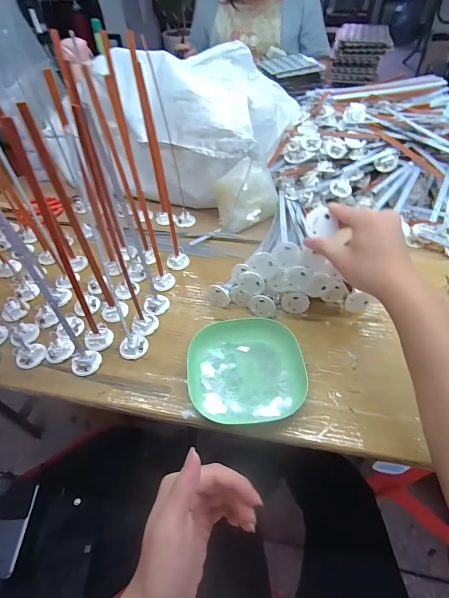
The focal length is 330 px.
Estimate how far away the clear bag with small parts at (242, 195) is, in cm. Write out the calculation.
Edges: (245, 157), (244, 229)
Physical span ≈ 12.9 cm
Apparent span = √((245 − 244)² + (229 − 157)²) = 72 px
Distance from the camera = focal length × physical span ÷ apparent span = 330 × 12.9 ÷ 72 = 59.1 cm
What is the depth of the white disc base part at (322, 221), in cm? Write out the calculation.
Edges: (322, 204), (322, 238)
Physical span ≈ 4.0 cm
Apparent span = 238 − 204 = 34 px
Distance from the camera = focal length × physical span ÷ apparent span = 330 × 4.0 ÷ 34 = 38.8 cm
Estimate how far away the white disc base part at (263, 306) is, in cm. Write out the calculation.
Edges: (248, 306), (276, 306)
Physical span ≈ 4.0 cm
Apparent span = 276 − 248 = 28 px
Distance from the camera = focal length × physical span ÷ apparent span = 330 × 4.0 ÷ 28 = 47.1 cm
